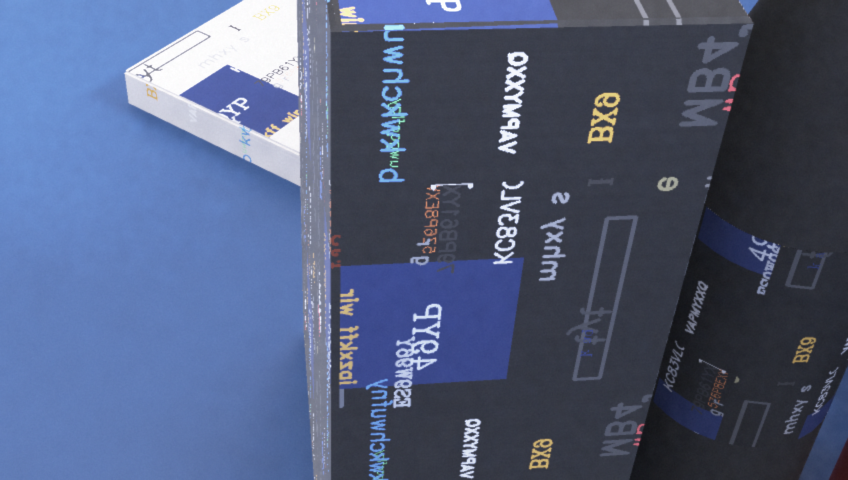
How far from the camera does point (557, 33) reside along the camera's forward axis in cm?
17.5

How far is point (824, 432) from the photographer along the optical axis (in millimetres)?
392

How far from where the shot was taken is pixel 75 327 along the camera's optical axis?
411mm

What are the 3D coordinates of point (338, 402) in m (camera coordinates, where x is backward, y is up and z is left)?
(-0.224, -0.031, 0.016)

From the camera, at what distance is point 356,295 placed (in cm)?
20.5

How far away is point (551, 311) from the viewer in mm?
214

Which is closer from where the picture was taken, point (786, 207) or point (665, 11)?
point (665, 11)

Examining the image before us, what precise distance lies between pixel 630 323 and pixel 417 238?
0.05m

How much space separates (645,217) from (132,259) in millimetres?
280

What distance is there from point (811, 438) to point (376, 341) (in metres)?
0.18

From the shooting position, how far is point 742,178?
0.927 feet

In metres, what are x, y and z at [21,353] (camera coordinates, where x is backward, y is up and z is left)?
(-0.400, -0.039, 0.139)

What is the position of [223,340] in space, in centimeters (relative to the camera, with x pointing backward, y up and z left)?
(-41.0, -3.6, 7.1)

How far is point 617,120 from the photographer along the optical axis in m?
0.19

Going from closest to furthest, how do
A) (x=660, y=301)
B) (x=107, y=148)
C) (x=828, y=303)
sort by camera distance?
(x=660, y=301) < (x=828, y=303) < (x=107, y=148)

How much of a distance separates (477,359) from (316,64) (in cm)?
6.4

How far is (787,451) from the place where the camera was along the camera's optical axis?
34.0 cm

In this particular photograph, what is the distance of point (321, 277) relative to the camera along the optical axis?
240mm

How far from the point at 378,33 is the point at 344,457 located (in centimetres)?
9.9

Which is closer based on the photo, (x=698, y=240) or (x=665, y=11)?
(x=665, y=11)

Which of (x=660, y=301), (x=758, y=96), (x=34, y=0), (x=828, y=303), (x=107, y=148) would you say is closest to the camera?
(x=660, y=301)

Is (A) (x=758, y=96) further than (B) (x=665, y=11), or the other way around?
(A) (x=758, y=96)
